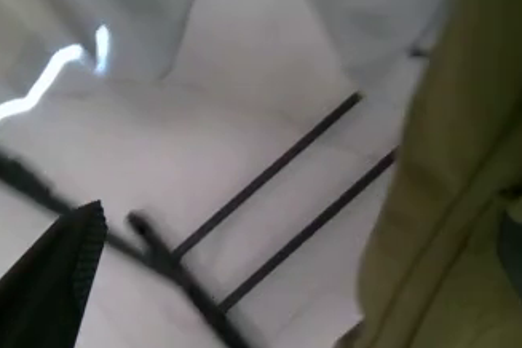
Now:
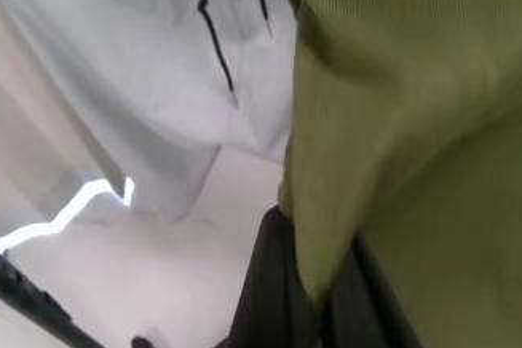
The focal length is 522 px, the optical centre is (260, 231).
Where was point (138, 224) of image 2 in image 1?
[117, 95]
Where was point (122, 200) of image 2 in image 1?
[95, 68]
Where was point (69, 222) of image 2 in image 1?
[42, 97]
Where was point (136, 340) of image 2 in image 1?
[131, 216]
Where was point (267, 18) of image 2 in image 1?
out of view
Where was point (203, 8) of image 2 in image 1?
out of view
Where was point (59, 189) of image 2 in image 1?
[25, 58]
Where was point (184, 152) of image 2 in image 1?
out of view
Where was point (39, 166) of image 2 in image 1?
out of view
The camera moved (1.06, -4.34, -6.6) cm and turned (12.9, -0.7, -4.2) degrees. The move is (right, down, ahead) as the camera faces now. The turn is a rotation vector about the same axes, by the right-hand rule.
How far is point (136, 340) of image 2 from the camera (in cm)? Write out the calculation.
In image 1: (131, 216)
Lens distortion: small
Without the rotation = (131, 216) rotated by (-12.9, 0.7, 4.2) degrees = (133, 325)
Parallax in y = 325 − 340 = -15 px
Pixels from centre = 325 − 231 = 94 px
Depth = (focal length × move down − pixels from centre × move ahead) / parallax = (522 × (-4.34) − 94 × (-6.6)) / (-15) = (-2265.48 − (-620.4)) / (-15) = -1645.08 / (-15) = 109.7 cm
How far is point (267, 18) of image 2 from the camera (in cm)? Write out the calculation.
In image 1: out of view, so can't triangulate
Depth ≈ 44.6 cm
